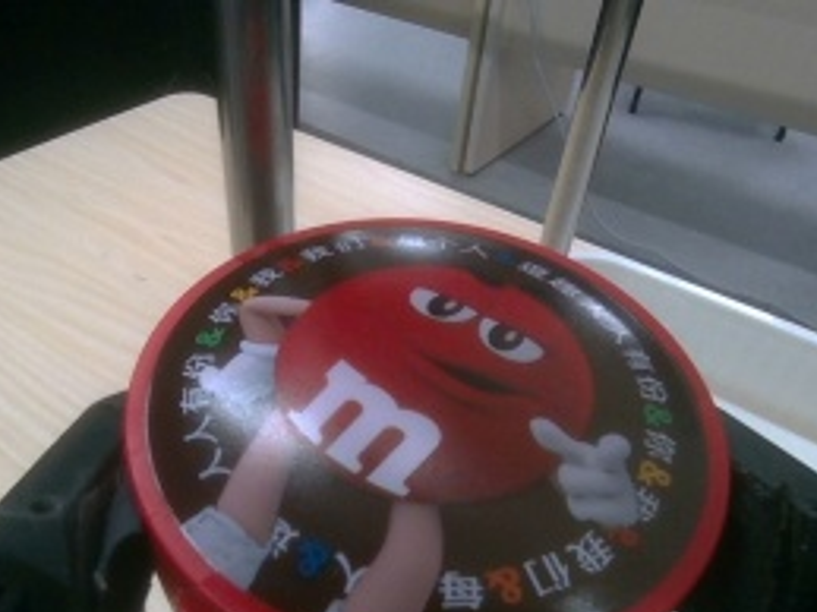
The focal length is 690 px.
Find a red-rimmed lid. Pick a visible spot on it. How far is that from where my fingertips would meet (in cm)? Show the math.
Where the fingertips would meet: at (384, 418), depth ≈ 11.2 cm
Red-rimmed lid: at (427, 446), depth ≈ 7.2 cm
Ahead = object depth − fingertip depth = 7.2 − 11.2 = -4.0 cm
Right of the fingertips ≈ 0.1 cm
Down from the fingertips ≈ 0.1 cm
Distance = √(ahead² + right² + down²) = √((-4.0)² + 0.1² + 0.1²) = 4.0 cm
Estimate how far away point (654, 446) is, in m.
0.075
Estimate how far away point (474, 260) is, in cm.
9.3
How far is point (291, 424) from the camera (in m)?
0.074
